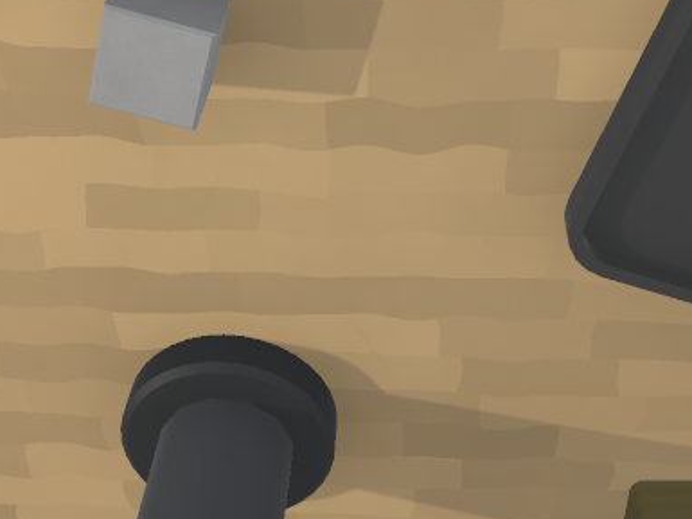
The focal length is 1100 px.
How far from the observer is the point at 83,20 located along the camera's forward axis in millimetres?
372

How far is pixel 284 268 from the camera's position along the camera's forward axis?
42.7cm

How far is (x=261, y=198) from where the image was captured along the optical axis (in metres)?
0.41

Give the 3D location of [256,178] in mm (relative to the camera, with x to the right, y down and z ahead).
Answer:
(-33, -30, 404)

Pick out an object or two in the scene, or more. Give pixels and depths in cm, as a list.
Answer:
- cube [159, 47]: 33.8 cm

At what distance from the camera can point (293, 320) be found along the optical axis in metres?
0.44

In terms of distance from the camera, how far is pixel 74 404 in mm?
475

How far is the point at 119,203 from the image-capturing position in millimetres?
414

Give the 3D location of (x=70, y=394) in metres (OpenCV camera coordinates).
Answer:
(-0.118, 0.058, 0.472)

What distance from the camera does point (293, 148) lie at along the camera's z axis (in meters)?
0.40

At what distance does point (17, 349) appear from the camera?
45.9 cm

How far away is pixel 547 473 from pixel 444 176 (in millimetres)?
159
